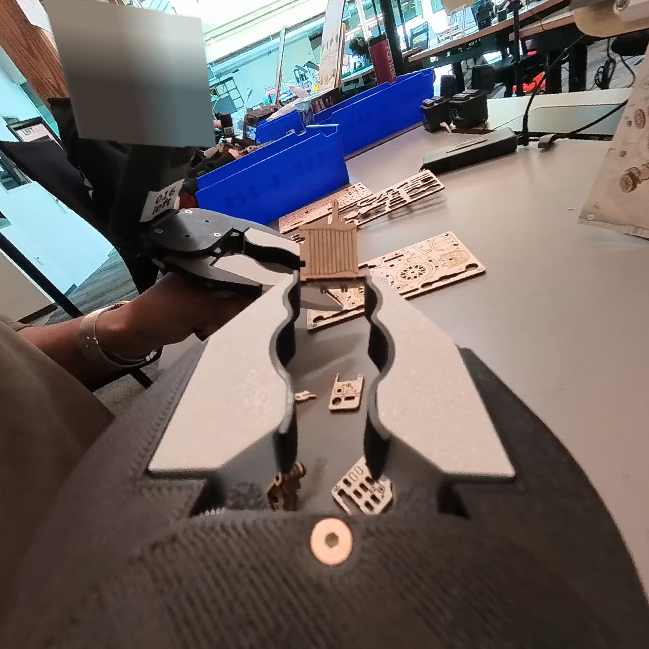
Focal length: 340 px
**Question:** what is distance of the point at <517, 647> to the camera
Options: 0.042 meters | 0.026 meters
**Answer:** 0.042 meters

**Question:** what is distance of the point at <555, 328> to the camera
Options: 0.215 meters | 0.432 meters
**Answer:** 0.215 meters

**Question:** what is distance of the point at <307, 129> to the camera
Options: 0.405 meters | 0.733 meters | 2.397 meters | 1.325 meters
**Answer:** 0.733 meters

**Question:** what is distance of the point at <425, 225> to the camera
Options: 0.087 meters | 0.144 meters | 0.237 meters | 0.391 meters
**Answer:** 0.391 meters

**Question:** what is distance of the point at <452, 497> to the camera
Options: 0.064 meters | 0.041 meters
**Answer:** 0.064 meters

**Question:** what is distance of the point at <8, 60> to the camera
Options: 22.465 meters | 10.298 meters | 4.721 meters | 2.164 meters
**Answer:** 4.721 meters

